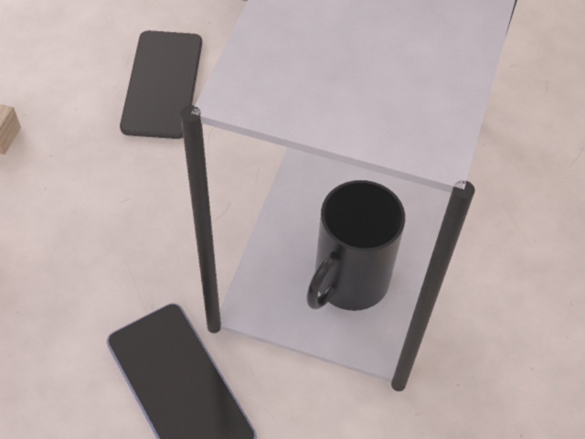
| range to the mug at (358,227) | 85 centimetres |
| depth at the spot at pixel (453,401) | 81 centimetres |
| the spot at pixel (417,187) distance from lens | 93 centimetres |
